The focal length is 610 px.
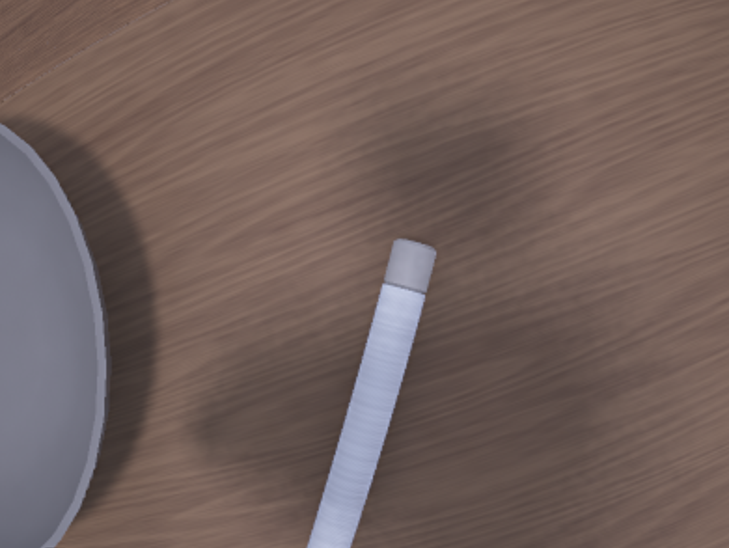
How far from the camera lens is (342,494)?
0.576 ft

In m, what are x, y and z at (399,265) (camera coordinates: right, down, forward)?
(0.010, -0.002, 0.177)

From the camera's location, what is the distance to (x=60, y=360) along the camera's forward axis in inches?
8.02

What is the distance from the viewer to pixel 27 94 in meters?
0.22

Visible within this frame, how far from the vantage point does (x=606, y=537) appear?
0.17 m

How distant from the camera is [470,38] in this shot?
7.50 inches

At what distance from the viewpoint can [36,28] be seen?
1.02 metres

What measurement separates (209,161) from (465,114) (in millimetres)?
87

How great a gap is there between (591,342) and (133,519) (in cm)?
17.0

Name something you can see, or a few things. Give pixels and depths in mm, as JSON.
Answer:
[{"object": "marker", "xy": [364, 427], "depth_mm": 176}]

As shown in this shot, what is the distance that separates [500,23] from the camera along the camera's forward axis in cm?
18.9

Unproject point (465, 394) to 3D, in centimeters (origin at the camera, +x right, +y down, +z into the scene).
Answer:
(3.1, 3.7, 18.5)

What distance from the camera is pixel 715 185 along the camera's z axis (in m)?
0.17
